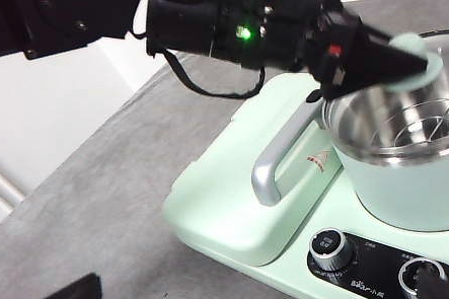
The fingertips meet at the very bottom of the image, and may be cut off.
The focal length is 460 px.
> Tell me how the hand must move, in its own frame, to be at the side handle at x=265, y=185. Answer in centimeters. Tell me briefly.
Shift 0.6 centimeters right, 9.1 centimeters down and 29.3 centimeters forward.
